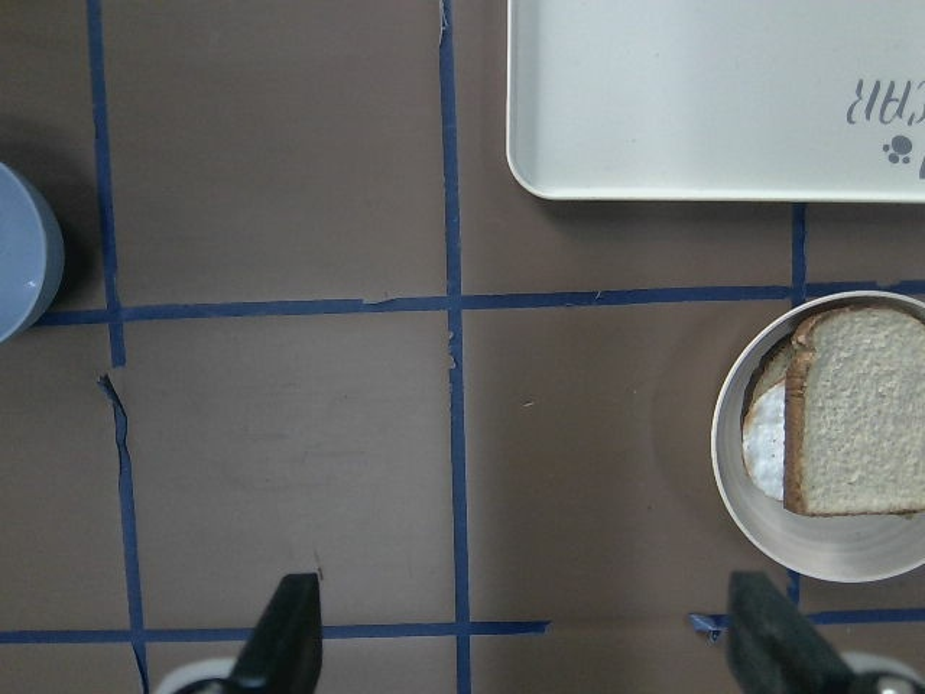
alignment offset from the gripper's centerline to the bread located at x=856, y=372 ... right by 246 mm / up by 10 mm
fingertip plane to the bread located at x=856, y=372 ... 292 mm
